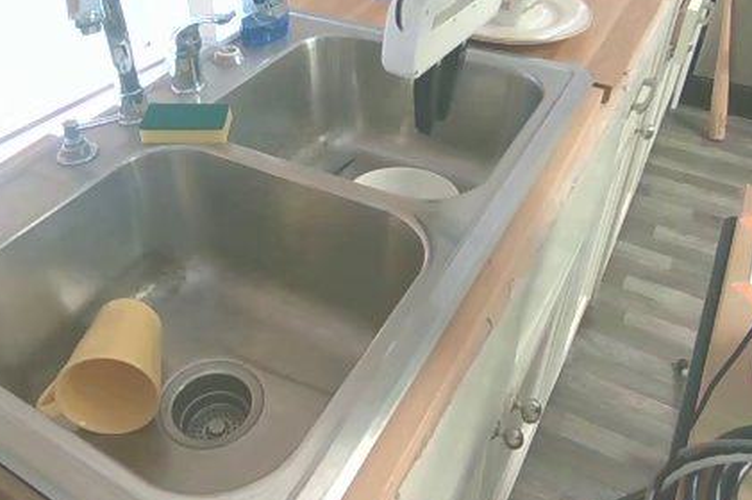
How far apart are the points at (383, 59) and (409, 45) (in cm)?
3.3
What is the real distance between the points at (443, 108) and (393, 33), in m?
0.173
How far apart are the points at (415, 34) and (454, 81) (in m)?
0.150
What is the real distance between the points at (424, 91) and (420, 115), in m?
0.032
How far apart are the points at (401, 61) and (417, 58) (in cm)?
1.5
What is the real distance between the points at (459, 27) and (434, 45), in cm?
5.3
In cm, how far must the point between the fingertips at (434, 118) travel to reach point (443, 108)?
1.9
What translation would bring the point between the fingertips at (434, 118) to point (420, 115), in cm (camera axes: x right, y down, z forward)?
-2.0, -0.2, -2.8
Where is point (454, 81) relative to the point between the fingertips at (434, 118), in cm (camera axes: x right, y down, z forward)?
1.8, -3.9, -1.6
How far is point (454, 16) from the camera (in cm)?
67.7
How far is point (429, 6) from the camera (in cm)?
62.1
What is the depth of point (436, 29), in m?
0.652
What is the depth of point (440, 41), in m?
0.667
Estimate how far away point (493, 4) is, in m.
0.754
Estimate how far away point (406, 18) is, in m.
0.621
